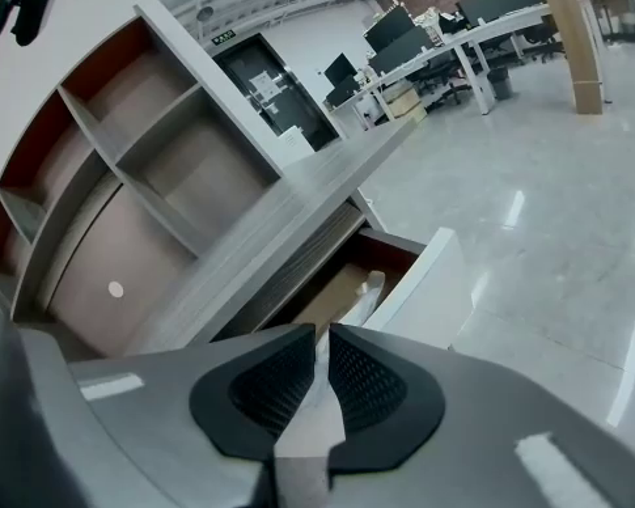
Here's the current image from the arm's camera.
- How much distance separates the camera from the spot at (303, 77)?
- 268.8 cm
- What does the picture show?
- A gripper with black textured jaws holds a whitish strip near an open drawer beneath a gray wood-grain surface with shelves, in an office with desks and monitors in the background.
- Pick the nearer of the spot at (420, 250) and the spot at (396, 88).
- the spot at (420, 250)
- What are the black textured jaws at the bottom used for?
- Gripping objects
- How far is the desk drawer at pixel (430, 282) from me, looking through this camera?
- 11.8 cm
